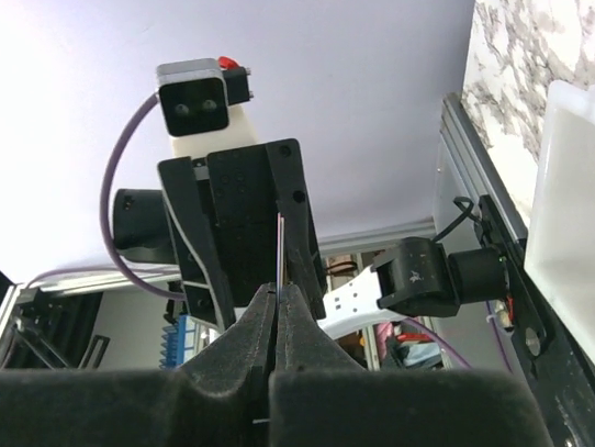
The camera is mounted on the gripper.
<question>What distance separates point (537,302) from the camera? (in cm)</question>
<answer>Roughly 43.8 centimeters.</answer>
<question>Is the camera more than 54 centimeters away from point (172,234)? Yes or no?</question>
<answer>No.</answer>
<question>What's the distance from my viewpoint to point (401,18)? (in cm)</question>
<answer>Roughly 55.9 centimeters.</answer>
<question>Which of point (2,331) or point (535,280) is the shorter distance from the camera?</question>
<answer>Point (535,280).</answer>
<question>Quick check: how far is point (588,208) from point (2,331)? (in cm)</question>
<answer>Roughly 101.3 centimeters.</answer>
